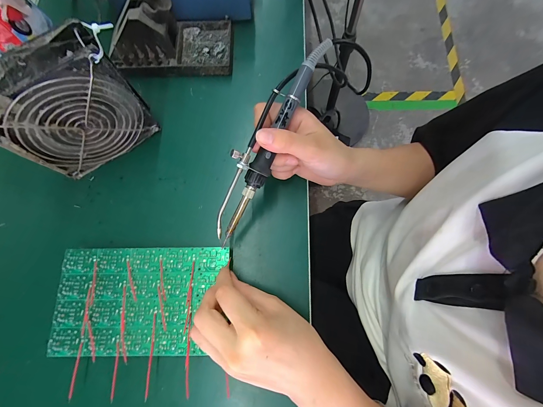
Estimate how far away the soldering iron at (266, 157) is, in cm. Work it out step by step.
Opposite edges: (324, 40), (223, 247)
True size across the line of sight ≈ 20.9 cm
Size in the image = √((324 − 223)² + (247 − 40)²) = 230 px
Focal length ≈ 250 px
Depth = focal length × true size / size in the image = 250 × 20.9 / 230 = 22.7 cm
